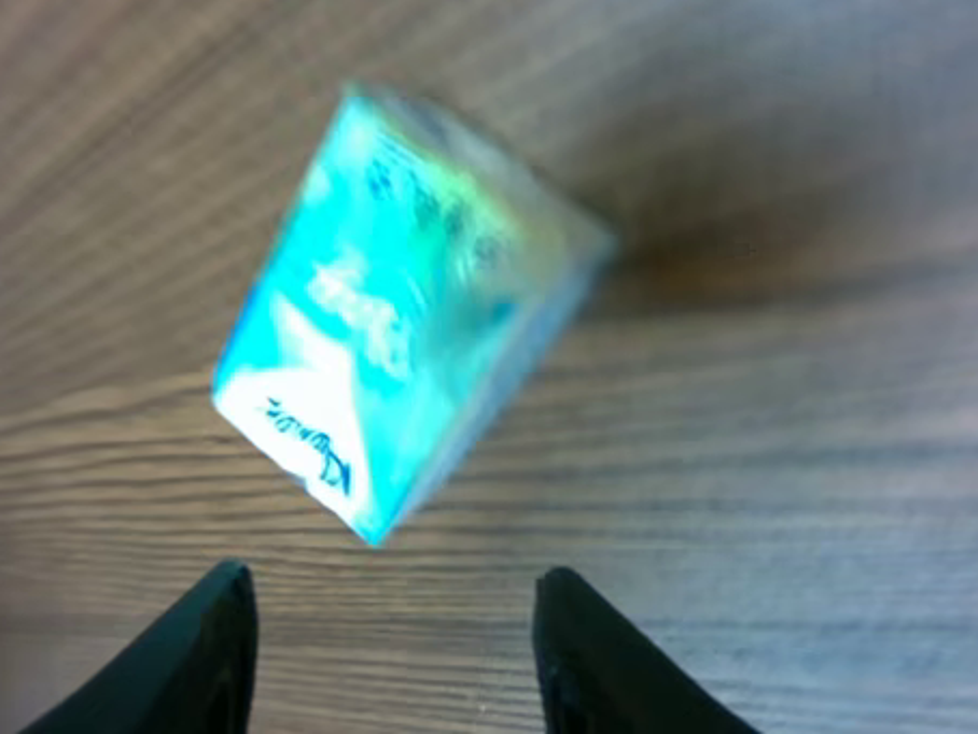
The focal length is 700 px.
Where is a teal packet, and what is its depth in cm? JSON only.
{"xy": [438, 259], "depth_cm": 11.5}
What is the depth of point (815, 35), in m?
0.110
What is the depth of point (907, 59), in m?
0.106
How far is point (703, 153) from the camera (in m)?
0.121
